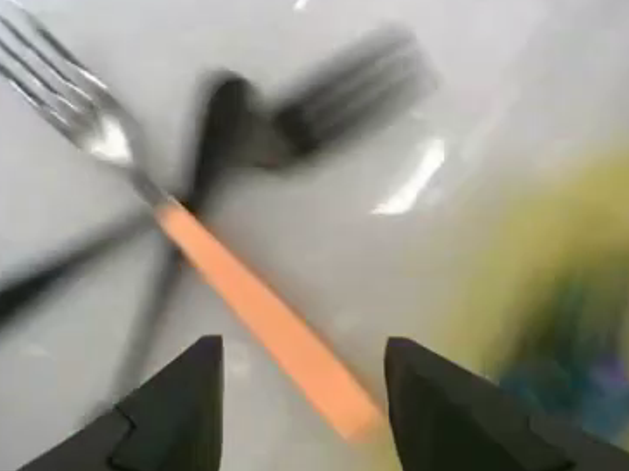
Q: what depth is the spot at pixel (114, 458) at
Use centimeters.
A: 5.7 centimeters.
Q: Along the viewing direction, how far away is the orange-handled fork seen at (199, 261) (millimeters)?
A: 209 millimeters.
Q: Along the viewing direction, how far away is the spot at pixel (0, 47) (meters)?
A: 0.206 meters.
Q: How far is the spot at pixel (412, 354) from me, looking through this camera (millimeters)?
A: 97 millimeters.
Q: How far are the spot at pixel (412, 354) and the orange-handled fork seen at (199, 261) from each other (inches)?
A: 5.0 inches.
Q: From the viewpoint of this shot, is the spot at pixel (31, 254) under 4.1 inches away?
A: No.
